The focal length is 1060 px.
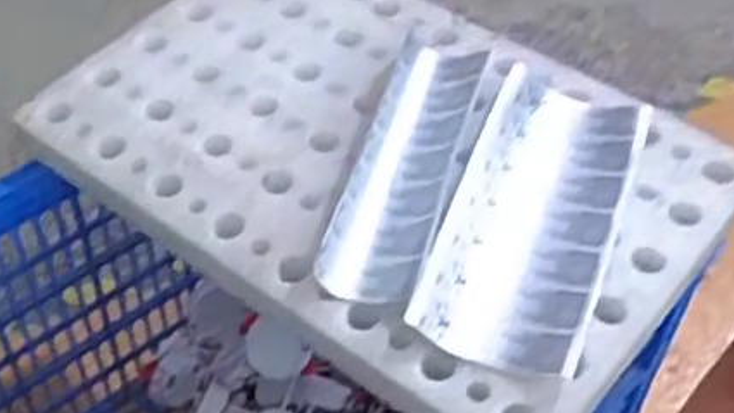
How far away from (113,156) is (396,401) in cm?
32.5

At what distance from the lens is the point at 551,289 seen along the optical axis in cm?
81.8

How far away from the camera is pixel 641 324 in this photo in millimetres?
812

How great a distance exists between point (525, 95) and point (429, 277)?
231 millimetres

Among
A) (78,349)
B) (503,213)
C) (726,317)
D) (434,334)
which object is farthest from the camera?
(726,317)

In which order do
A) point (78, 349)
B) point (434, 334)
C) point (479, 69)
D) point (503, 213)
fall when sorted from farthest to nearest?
1. point (78, 349)
2. point (479, 69)
3. point (503, 213)
4. point (434, 334)

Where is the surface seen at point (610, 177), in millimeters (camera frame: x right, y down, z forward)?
(205, -25, 905)

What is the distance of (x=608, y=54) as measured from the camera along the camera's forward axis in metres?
1.891

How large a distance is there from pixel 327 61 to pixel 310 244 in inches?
8.64

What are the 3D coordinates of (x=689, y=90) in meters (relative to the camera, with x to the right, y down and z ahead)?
(0.514, -0.185, 1.716)

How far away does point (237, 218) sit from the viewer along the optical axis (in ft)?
2.830

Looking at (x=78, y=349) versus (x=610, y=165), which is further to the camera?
(x=78, y=349)

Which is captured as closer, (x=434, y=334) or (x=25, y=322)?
(x=434, y=334)

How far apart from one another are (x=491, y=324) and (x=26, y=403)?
57.5 centimetres

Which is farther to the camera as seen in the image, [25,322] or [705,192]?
[25,322]

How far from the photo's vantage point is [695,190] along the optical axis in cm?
91.3

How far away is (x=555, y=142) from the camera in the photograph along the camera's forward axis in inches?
36.97

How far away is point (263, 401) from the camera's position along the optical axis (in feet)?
3.959

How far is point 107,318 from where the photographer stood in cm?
114.0

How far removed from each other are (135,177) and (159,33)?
186 millimetres

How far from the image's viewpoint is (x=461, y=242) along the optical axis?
2.758ft

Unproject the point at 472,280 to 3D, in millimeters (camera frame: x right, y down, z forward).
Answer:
(81, 57, 822)

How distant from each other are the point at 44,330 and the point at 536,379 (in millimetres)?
549
